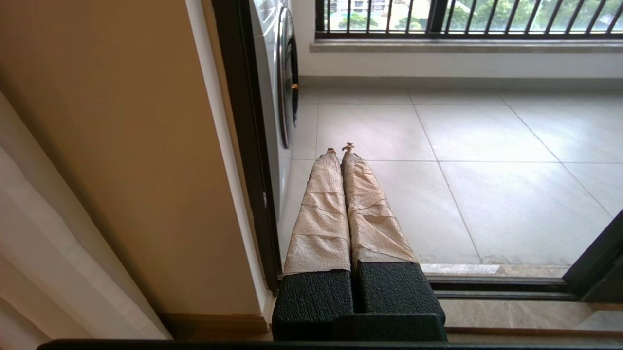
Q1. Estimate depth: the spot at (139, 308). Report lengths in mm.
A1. 652 mm.

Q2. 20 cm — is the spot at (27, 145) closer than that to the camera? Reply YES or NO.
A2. NO.

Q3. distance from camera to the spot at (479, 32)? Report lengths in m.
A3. 1.793 m.

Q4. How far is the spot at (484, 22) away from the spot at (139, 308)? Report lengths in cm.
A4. 209.4 cm.

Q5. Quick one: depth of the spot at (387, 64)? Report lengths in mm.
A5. 1818 mm.

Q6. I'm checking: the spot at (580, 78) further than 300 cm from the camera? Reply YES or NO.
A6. NO.

